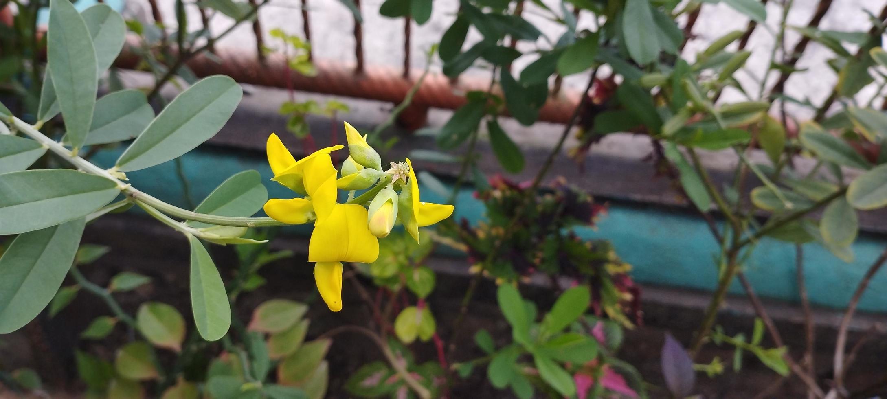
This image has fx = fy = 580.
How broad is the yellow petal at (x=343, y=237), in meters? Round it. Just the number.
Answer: 0.02
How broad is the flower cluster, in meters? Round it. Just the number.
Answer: 0.06
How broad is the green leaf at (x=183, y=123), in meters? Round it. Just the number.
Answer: 0.02
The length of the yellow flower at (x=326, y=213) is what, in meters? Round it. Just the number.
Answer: 0.06
